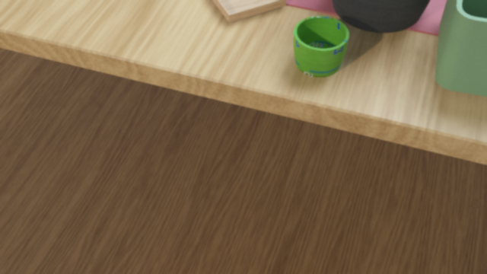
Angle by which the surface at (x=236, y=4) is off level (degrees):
0
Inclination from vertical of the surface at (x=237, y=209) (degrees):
90
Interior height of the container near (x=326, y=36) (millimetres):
29
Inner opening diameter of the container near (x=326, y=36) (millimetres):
46
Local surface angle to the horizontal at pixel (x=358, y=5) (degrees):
80
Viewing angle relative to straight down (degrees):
42
